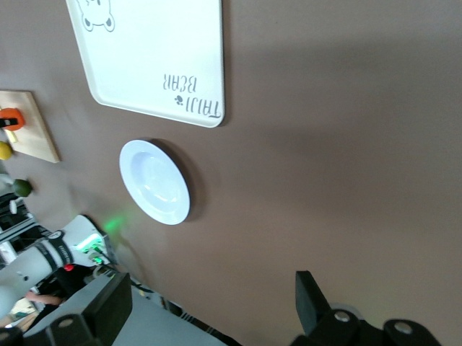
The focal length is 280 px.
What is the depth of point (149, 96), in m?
0.57
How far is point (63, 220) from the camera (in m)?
1.22
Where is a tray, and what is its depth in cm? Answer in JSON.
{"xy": [155, 58], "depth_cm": 51.8}
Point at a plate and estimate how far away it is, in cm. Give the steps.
Location: (155, 182)
Edges: (129, 141), (180, 223)
Span in pixels = sqrt((180 - 129)^2 + (223 - 141)^2) = 97 px
Real span ≈ 21.9 cm
Depth = focal length * real span / span in pixels = 280 * 21.9 / 97 = 63.2 cm
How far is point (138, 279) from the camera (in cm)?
103.7
